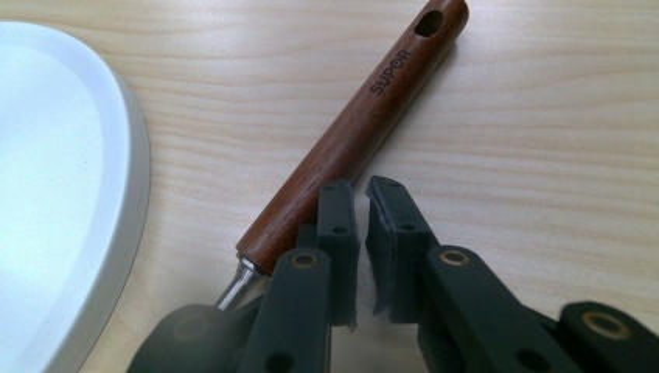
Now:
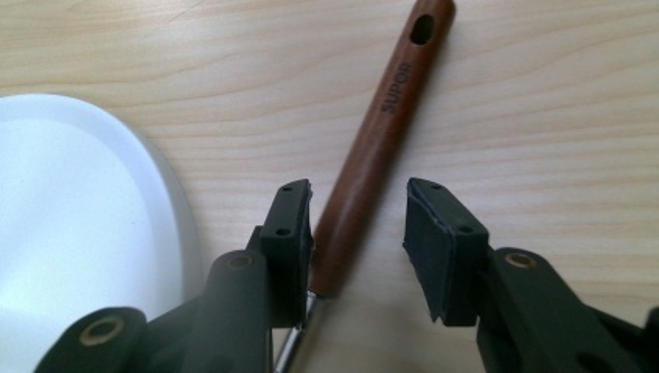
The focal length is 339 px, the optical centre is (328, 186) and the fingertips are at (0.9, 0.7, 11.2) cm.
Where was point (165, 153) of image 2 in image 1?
[142, 104]
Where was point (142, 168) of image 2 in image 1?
[110, 108]
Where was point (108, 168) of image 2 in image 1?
[79, 104]
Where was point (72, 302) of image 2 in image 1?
out of view
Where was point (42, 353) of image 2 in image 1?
out of view
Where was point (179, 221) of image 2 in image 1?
[132, 167]
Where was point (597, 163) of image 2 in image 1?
[588, 189]
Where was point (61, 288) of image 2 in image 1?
out of view
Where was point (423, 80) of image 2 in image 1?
[420, 71]
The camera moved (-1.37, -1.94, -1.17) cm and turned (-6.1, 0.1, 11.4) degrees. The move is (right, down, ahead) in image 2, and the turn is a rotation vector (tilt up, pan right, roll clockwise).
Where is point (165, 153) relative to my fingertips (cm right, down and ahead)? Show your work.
Match in image 1: (142, 104)
Lens distortion: small
With the camera's turn undone = (142, 104) rotated by (6.1, -0.1, -11.4) degrees = (120, 105)
Disparity in y = 105 − 153 = -48 px
Pixels from centre = 105 − 186 = -81 px
Depth = (focal length × move down − pixels from centre × move ahead) ÷ disparity = (339 × (-1.94) − (-81) × (-1.17)) ÷ (-48) = (-657.66 − 94.77) ÷ (-48) = -752.43 ÷ (-48) = 15.7 cm
Right of the camera = (x − centre x) × depth ÷ focal length = (165 − 328) × 15.7 ÷ 339 = -7.5 cm
Down from the camera = (y − centre y) × depth ÷ focal length = (153 − 186) × 15.7 ÷ 339 = -1.5 cm
From the fingertips = (right, down, depth) − fingertips = (-7.5, -1.5, 15.7) − (0.9, 0.7, 11.2) = (-8.4, -2.2, 4.5) cm
Between the fingers? no
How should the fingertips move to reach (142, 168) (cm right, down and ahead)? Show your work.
Match in image 1: (110, 108)
Lens distortion: small
With the camera's turn undone = (110, 108) rotated by (6.1, -0.1, -11.4) degrees = (89, 116)
Disparity in x = 89 − 142 = -53 px
Pixels from centre = 89 − 328 = -239 px
Depth = (focal length × move right − pixels from centre × move ahead) ÷ disparity = (339 × (-1.37) − (-239) × (-1.17)) ÷ (-53) = (-464.43 − 279.63) ÷ (-53) = -744.06 ÷ (-53) = 14.0 cm
Right of the camera = (x − centre x) × depth ÷ focal length = (142 − 328) × 14.0 ÷ 339 = -7.7 cm
Down from the camera = (y − centre y) × depth ÷ focal length = (168 − 186) × 14.0 ÷ 339 = -0.7 cm
From the fingertips = (right, down, depth) − fingertips = (-7.7, -0.7, 14.0) − (0.9, 0.7, 11.2) = (-8.6, -1.4, 2.8) cm
Between the fingers? no
